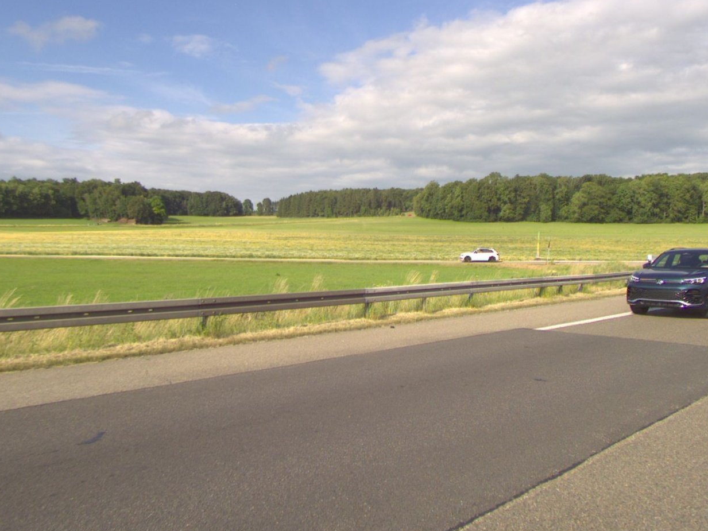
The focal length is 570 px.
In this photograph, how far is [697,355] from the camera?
8.44 meters

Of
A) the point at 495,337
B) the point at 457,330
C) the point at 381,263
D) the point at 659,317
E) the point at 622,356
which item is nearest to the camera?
the point at 622,356

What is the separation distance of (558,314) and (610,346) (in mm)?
4941

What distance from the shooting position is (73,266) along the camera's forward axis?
61891 mm

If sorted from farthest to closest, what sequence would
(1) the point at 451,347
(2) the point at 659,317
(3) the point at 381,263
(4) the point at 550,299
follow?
1. (3) the point at 381,263
2. (4) the point at 550,299
3. (2) the point at 659,317
4. (1) the point at 451,347

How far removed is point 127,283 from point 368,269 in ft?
82.6

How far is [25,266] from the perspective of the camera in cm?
6105

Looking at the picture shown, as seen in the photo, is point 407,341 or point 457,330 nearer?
point 407,341

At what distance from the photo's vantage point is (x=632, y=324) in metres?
12.1

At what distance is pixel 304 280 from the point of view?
4414 centimetres

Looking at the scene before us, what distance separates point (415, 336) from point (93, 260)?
2708 inches

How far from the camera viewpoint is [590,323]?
1231 centimetres

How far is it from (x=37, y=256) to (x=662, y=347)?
259ft

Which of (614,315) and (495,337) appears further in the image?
(614,315)

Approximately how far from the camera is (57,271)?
5311 centimetres

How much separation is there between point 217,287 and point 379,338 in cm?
3048

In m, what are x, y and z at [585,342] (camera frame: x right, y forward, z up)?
(3.81, 9.61, -1.21)

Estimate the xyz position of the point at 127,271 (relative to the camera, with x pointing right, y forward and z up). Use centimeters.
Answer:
(-2189, 5406, -54)

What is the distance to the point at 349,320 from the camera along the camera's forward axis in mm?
11688

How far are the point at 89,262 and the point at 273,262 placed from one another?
2271 cm

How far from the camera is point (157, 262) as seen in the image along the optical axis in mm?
68035

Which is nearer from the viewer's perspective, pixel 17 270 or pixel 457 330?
pixel 457 330

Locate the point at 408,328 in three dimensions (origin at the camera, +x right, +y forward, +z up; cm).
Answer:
(106, 1140, -119)
